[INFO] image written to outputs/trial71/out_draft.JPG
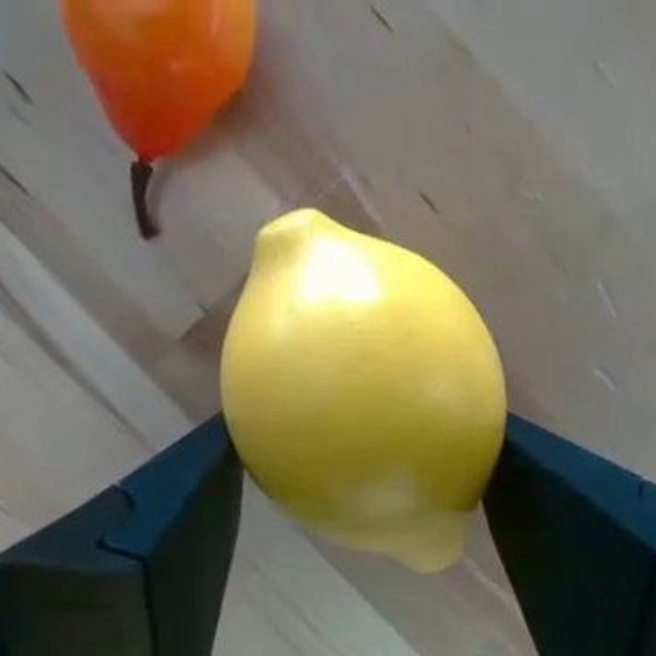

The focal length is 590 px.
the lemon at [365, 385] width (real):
45 millimetres.
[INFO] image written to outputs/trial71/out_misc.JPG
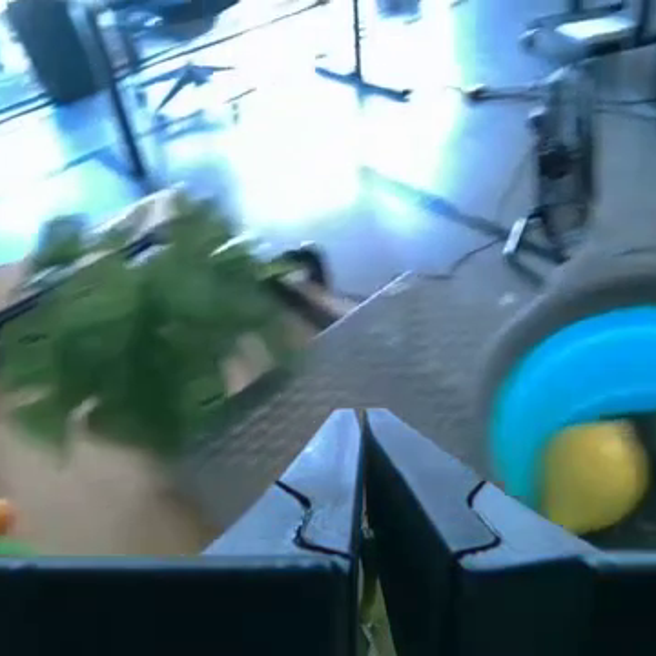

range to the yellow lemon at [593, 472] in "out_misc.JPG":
250 millimetres.
